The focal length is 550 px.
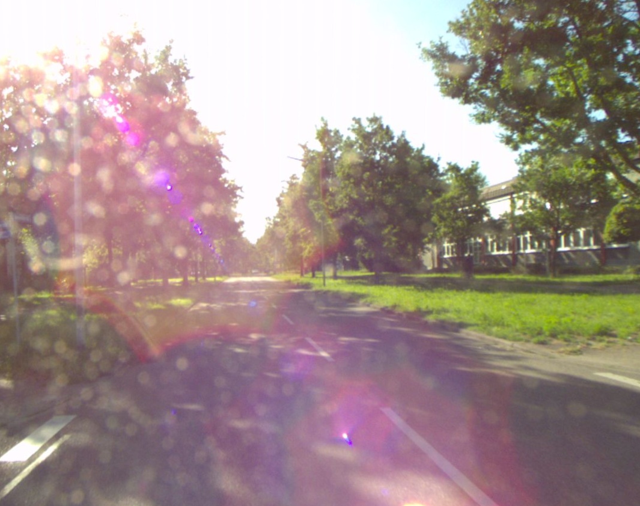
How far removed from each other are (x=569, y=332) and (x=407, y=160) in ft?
84.1

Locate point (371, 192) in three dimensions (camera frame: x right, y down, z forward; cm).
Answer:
(274, -365, 3436)

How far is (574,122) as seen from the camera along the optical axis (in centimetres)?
1261

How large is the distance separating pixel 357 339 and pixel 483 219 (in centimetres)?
3358

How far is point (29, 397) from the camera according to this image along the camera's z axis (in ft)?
23.1

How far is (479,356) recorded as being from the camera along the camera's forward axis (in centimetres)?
1056

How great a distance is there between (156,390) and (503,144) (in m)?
10.2

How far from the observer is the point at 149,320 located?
16096mm

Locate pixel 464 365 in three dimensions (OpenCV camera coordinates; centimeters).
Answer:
(228, 188, 950)

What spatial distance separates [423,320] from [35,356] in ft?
34.2

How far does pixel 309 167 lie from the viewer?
44131 millimetres

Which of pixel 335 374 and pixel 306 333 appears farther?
pixel 306 333

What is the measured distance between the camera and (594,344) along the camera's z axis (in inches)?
430

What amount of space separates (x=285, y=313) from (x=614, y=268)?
27786 millimetres

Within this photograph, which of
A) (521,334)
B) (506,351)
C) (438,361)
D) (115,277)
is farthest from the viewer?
(115,277)

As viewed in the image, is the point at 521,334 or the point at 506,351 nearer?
the point at 506,351

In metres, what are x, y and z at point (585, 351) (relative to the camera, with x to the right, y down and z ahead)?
(4.54, 1.77, 10.49)

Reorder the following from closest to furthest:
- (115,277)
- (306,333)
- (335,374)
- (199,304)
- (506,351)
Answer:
(335,374) < (506,351) < (306,333) < (199,304) < (115,277)

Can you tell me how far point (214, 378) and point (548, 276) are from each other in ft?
108

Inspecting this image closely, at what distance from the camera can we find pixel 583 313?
16721 mm

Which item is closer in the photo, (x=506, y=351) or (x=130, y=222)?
(x=506, y=351)

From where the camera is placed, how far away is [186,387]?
7.75 metres

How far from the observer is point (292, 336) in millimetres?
13096
